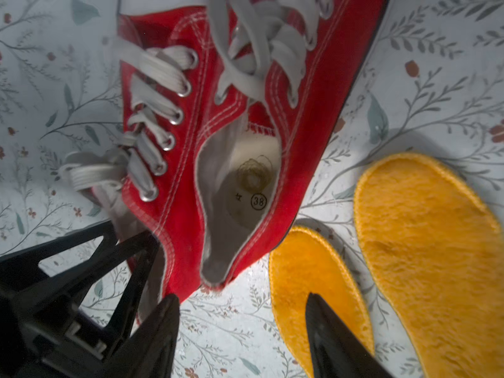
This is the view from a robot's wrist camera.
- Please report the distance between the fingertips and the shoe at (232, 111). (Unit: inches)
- 3in
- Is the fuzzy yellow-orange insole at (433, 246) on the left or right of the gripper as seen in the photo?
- right
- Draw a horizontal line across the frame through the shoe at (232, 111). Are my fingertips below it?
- yes
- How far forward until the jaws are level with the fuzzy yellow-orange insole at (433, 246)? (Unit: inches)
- 2in
